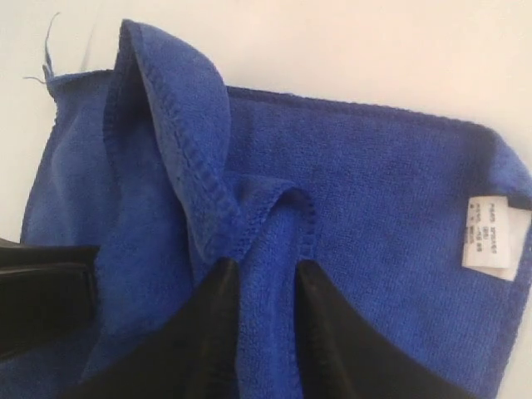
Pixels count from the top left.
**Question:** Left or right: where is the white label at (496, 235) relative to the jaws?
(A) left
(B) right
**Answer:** B

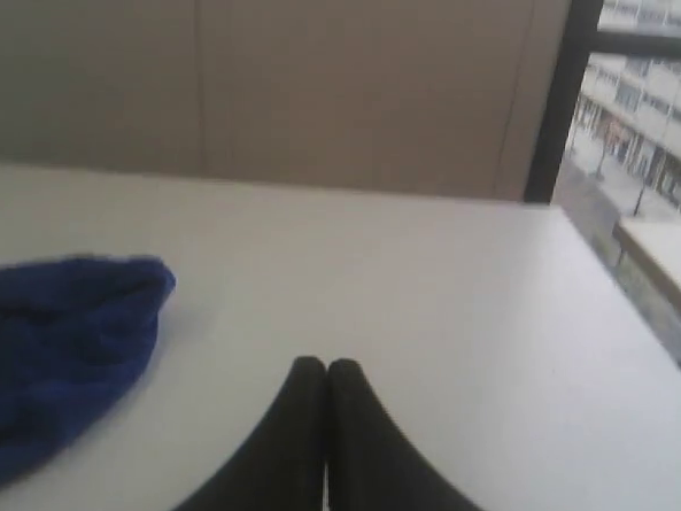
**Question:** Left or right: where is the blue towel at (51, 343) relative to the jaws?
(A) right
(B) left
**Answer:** B

